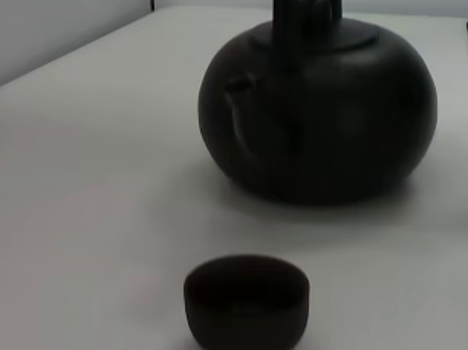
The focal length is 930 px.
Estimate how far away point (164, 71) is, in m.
0.79
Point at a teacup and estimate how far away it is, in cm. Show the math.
Position in the image: (245, 304)
Edge pixels: (185, 311), (308, 311)
Apparent size = 308 - 185 = 123 px
Actual size: about 4.8 cm
Distance from the camera = focal length * actual size / apparent size = 930 * 4.8 / 123 = 36.3 cm
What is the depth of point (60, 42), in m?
0.88
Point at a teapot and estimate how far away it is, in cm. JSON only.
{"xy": [320, 109], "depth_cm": 47.1}
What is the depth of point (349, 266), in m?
0.45
